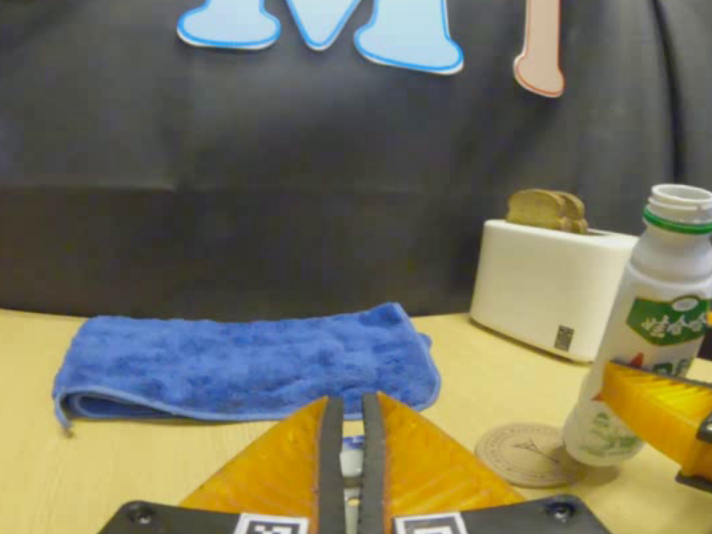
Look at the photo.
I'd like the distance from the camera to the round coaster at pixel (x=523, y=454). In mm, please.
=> Approximately 294 millimeters.
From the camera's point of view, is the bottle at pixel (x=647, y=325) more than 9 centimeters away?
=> Yes
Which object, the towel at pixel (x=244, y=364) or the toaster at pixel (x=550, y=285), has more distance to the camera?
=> The toaster is the more distant one.
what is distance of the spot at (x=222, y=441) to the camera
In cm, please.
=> I'd say 30.9 centimeters.
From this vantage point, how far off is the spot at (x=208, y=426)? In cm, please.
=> It's about 32.5 centimeters away.
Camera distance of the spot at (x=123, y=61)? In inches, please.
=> About 16.4 inches.
